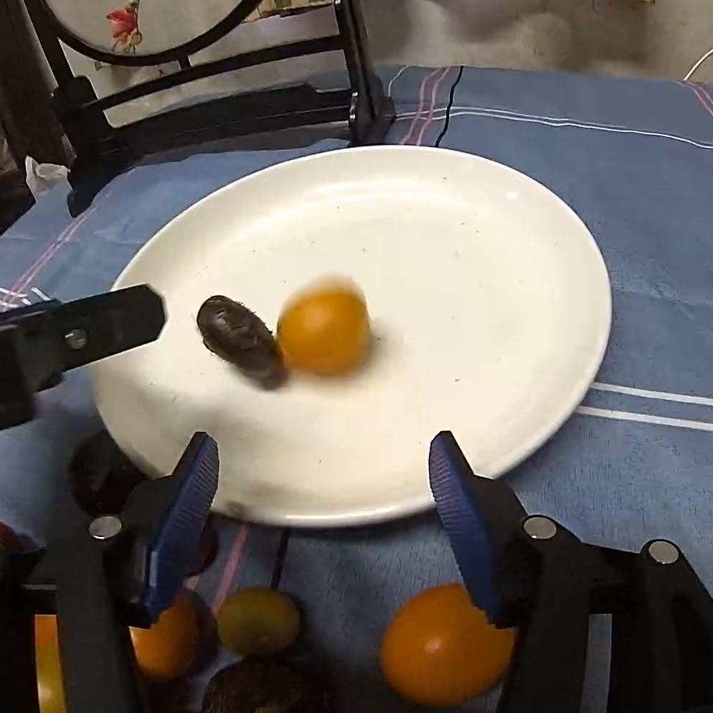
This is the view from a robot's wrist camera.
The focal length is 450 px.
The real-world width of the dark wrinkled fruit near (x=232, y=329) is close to 22 mm.
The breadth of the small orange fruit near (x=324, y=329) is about 39 mm.
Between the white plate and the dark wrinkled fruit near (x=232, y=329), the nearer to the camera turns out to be the dark wrinkled fruit.
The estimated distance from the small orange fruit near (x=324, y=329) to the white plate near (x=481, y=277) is 97 mm.
